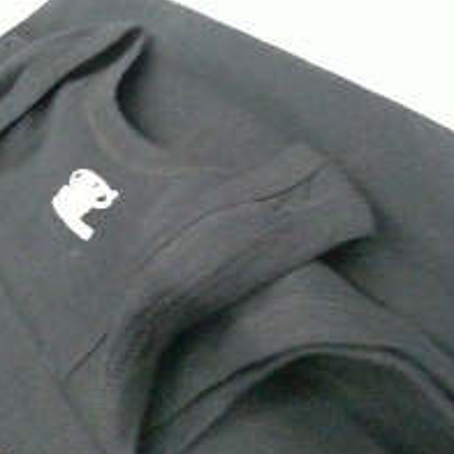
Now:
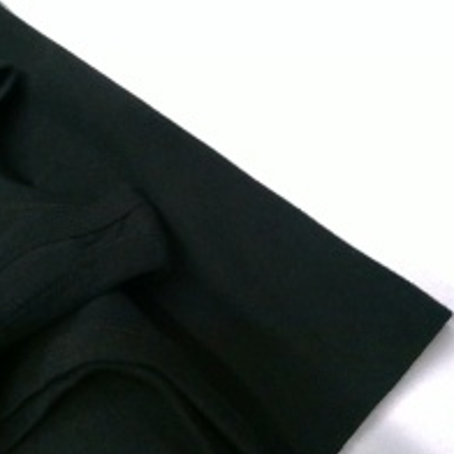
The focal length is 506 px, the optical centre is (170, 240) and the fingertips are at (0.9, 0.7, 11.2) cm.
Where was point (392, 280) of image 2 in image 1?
out of view
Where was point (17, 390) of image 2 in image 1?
[189, 382]
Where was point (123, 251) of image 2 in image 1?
[322, 214]
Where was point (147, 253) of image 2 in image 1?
[350, 217]
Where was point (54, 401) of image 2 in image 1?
[243, 393]
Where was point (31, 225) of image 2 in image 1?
[191, 192]
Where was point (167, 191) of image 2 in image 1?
[349, 150]
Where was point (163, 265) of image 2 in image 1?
[371, 230]
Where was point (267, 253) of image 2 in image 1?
out of view
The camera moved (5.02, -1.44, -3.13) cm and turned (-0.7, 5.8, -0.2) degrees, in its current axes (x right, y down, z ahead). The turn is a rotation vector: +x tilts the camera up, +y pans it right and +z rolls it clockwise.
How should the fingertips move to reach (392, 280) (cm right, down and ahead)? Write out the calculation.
In image 1: out of view, so can't triangulate
Estimated depth: about 18.8 cm
Right of the camera = (x - centre x) * depth / focal length = (392 - 170) * 18.8 / 506 = 8.2 cm
Down from the camera = (y - centre y) * depth / focal length = (280 - 240) * 18.8 / 506 = 1.5 cm
Offset = (right, down, depth) - fingertips = (8.2, 1.5, 18.8) - (0.9, 0.7, 11.2) = (7.3, 0.8, 7.6) cm
Is that point where the fingertips would close? no
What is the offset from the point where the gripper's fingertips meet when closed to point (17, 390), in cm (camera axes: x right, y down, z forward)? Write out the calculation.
In image 1: (189, 382)
Lens distortion: small
With the camera's turn undone = (189, 382) rotated by (0.7, -5.8, 0.2) degrees = (137, 376)
Disparity in x = 137 - 17 = 120 px
Pixels from centre = 137 - 170 = -33 px
Depth = (focal length * move right - pixels from centre * move ahead) / disparity = (506 * 5.02 - (-33) * (-3.13)) / 120 = (2540.12 - 103.29) / 120 = 2436.83 / 120 = 20.3 cm
Right of the camera = (x - centre x) * depth / focal length = (17 - 170) * 20.3 / 506 = -6.1 cm
Down from the camera = (y - centre y) * depth / focal length = (390 - 240) * 20.3 / 506 = 6.0 cm
Offset = (right, down, depth) - fingertips = (-6.1, 6.0, 20.3) - (0.9, 0.7, 11.2) = (-7.0, 5.3, 9.1) cm
Is that point where the fingertips would close? no
